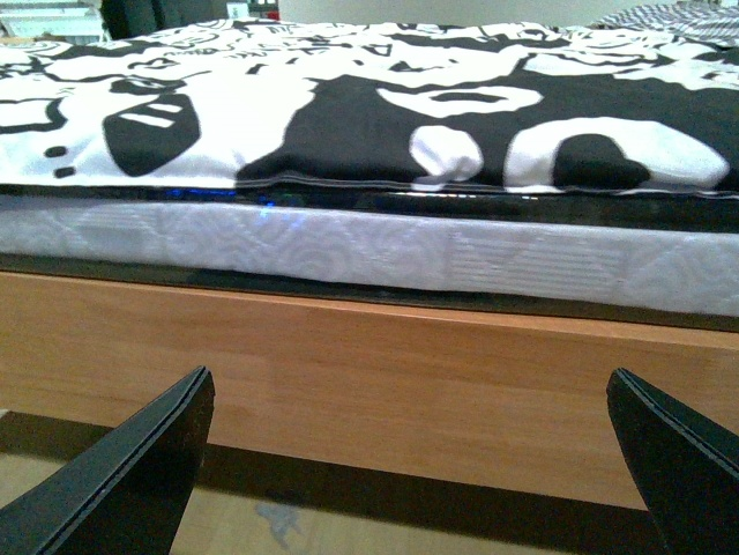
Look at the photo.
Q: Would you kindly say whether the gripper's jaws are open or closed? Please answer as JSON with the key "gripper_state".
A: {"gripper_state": "open"}
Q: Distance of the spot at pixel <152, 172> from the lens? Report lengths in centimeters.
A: 29.9
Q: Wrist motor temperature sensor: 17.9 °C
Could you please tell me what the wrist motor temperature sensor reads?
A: 17.9 °C
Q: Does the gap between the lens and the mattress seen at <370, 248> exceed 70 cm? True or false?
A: False
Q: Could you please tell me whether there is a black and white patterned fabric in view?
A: Yes, a black and white patterned fabric is in view.
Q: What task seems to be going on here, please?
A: Possibly making or tidying a bed
